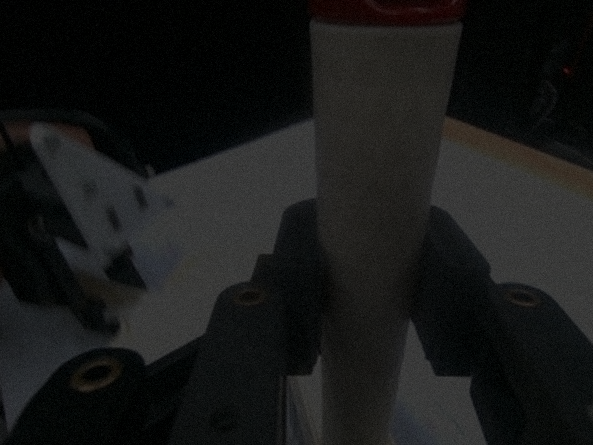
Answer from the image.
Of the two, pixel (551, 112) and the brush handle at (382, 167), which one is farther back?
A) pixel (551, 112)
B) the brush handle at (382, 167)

A)

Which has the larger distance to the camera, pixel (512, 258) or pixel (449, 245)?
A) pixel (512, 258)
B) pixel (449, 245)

A)

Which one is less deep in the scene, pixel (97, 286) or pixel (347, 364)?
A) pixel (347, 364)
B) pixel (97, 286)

A)

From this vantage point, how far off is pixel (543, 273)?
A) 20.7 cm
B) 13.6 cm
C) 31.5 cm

C)

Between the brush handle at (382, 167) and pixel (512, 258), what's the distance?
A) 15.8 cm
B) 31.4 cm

B)

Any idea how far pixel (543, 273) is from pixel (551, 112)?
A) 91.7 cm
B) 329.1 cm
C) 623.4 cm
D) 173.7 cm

D)

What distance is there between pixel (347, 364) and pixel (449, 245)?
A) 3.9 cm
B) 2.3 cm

A)

